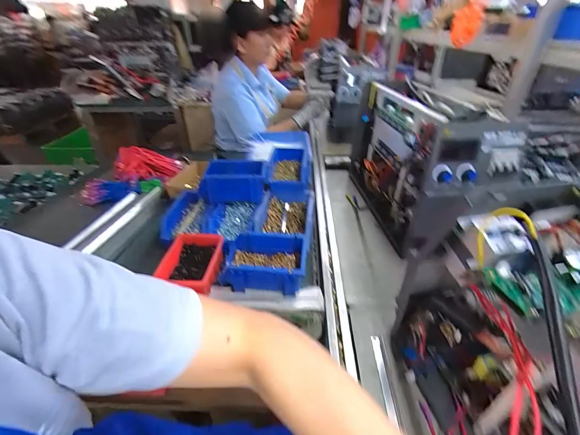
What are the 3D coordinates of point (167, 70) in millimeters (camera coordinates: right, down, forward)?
(-883, -1058, 2049)

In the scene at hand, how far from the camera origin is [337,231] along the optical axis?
0.77 m

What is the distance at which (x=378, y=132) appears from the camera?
83.1 cm

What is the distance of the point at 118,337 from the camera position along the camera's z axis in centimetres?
19.2

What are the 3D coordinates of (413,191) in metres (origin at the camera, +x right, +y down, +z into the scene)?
(0.307, -0.066, 0.710)

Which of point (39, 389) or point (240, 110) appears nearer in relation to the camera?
point (39, 389)

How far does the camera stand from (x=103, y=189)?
820 millimetres

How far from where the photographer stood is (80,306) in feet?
0.60

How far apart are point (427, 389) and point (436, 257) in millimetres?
221

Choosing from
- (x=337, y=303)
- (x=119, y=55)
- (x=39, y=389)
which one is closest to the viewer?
(x=39, y=389)

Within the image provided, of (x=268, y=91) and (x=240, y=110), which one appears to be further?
(x=268, y=91)

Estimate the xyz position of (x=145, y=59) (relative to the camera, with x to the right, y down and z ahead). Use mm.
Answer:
(-1065, -1164, 2098)

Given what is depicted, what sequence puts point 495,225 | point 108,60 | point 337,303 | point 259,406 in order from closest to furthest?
point 495,225, point 337,303, point 259,406, point 108,60

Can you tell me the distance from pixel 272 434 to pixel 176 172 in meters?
0.75

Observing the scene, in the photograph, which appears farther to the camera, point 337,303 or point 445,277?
point 337,303

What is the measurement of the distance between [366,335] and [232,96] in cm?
106.7

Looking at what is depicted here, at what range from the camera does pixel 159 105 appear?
1861mm

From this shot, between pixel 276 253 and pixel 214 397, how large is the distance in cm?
43.7

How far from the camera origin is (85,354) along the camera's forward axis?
0.18 m

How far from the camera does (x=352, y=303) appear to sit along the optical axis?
559 millimetres

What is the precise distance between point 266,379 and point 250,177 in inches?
18.27

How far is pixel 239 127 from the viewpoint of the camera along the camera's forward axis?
4.206ft

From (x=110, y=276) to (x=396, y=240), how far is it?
604 mm
